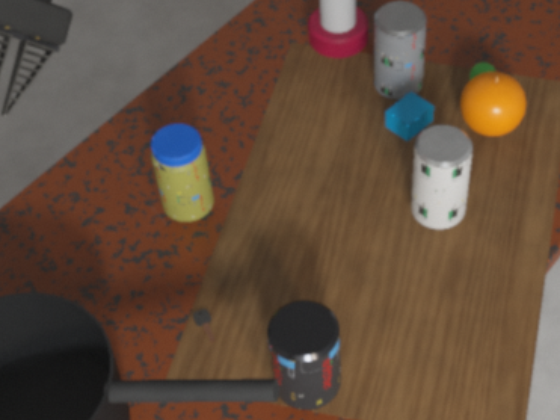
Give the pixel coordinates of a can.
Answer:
(441, 176)

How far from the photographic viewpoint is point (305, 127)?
1412 millimetres

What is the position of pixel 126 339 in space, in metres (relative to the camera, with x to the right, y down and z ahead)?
(-0.174, 0.146, 1.227)

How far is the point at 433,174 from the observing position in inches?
47.77

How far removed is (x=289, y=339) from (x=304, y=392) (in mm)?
71

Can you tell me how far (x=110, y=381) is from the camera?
1.061 meters

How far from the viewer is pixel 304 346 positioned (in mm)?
1076

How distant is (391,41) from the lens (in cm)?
135.0

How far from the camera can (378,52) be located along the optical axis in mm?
1384

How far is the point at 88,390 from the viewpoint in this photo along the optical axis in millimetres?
1184

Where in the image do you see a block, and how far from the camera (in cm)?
(409, 115), 137.4 cm

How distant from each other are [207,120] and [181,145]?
193mm

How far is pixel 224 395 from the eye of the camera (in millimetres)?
1024

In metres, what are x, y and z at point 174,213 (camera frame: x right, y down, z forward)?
(-0.128, 0.005, 1.313)

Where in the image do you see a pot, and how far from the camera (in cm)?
(35, 401), 118.0 cm
